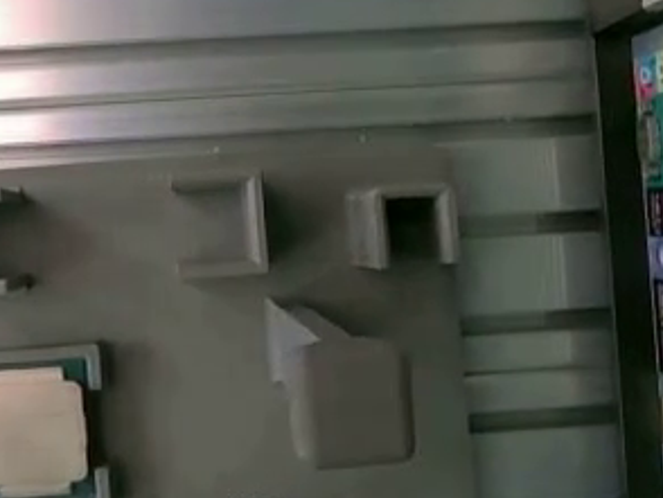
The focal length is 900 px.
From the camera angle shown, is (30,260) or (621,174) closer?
(30,260)

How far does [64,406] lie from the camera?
334 millimetres

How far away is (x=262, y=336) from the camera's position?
0.361 metres

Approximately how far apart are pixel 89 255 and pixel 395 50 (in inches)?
5.92

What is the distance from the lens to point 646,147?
361mm

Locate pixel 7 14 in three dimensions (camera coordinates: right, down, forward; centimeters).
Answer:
(-13.1, -9.6, 34.6)

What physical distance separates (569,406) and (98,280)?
7.80 inches

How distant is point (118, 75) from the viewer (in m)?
0.354

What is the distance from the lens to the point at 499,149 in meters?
0.380

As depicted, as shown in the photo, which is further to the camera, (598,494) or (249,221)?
(598,494)

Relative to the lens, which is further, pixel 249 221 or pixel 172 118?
pixel 172 118

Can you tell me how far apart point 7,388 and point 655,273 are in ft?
0.829

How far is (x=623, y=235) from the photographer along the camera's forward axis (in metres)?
0.371

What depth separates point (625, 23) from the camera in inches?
13.77

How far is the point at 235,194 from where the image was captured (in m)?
0.356

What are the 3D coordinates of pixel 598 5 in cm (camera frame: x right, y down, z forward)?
(10.2, -9.4, 35.9)

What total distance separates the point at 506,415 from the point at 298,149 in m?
0.137

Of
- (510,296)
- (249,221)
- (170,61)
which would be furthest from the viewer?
(510,296)

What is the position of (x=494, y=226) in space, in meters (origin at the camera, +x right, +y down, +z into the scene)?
(0.065, -0.010, 0.381)

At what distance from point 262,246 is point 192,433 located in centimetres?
8.9

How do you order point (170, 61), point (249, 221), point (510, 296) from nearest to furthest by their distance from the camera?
point (249, 221) < point (170, 61) < point (510, 296)

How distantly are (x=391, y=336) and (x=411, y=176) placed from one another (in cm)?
6.5

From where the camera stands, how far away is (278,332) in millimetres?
346
